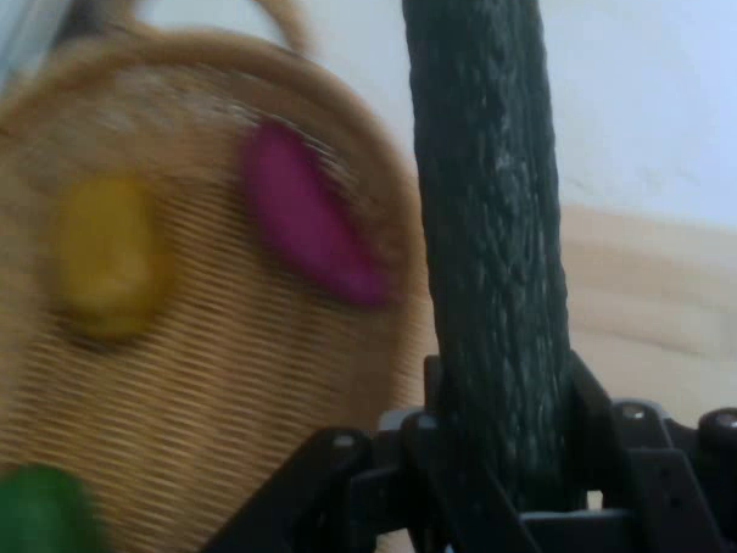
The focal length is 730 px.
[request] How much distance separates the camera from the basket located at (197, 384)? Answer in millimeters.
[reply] 379
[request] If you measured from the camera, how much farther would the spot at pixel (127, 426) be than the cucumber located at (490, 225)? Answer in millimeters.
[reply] 236
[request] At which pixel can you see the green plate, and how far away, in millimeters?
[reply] No green plate visible
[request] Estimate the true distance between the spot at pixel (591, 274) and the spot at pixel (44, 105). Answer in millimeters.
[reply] 303
